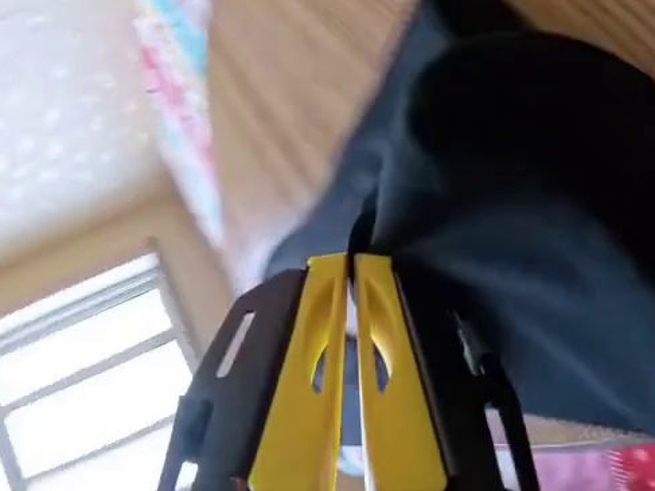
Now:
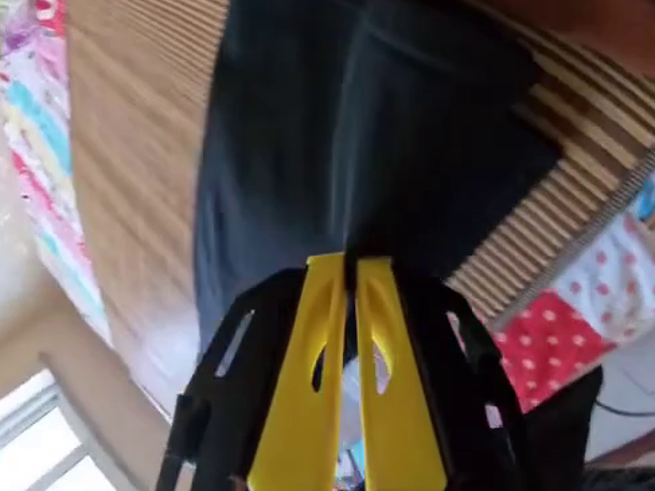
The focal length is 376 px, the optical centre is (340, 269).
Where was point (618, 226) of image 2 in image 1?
out of view
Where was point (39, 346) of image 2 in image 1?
[150, 231]
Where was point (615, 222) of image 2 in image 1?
out of view
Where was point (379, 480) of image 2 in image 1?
on the gripper
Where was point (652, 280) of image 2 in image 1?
out of view
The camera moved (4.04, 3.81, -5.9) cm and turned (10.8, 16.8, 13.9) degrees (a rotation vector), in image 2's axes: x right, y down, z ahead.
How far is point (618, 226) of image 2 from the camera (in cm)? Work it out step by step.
Match in image 1: out of view, so can't triangulate
Estimated depth ~ 16.2 cm
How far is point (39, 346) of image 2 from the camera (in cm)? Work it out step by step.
Match in image 1: (150, 231)
Lens distortion: too large to triangulate
Estimated depth ~ 140.8 cm
